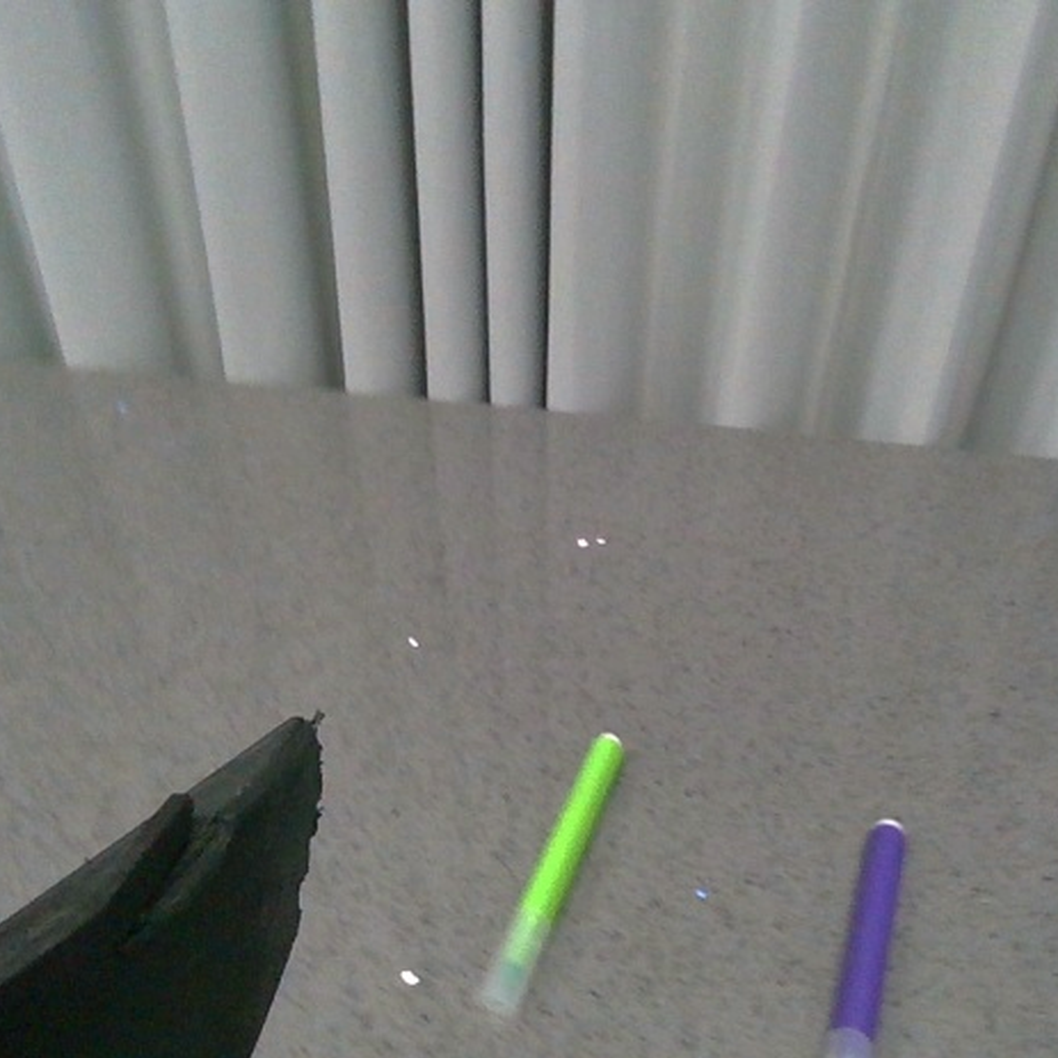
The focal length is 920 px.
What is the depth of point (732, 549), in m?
0.498
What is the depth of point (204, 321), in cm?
72.5
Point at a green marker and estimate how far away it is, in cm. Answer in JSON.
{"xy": [542, 901], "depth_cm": 32.1}
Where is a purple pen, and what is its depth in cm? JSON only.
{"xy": [876, 896], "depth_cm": 32.7}
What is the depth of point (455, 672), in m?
0.407
